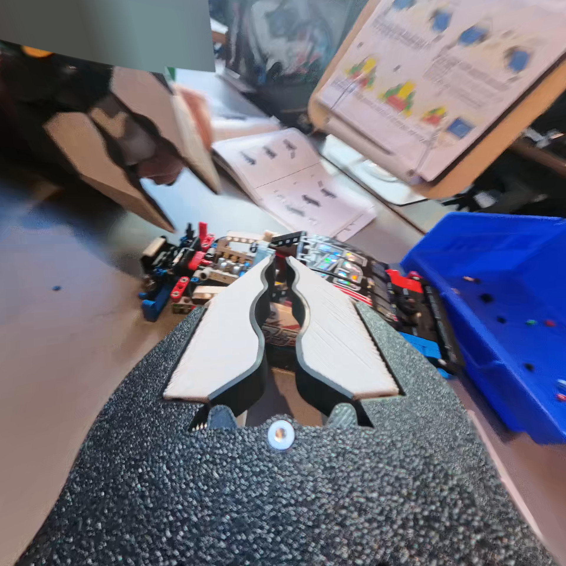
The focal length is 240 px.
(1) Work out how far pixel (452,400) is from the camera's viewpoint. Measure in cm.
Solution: 6.3 centimetres
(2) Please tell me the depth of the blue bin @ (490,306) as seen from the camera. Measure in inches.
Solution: 13.3 inches
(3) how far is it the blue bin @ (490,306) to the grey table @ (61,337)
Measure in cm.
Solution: 48.8 centimetres
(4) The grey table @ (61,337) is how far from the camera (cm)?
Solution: 17.9 centimetres
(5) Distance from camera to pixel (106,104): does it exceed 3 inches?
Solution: yes
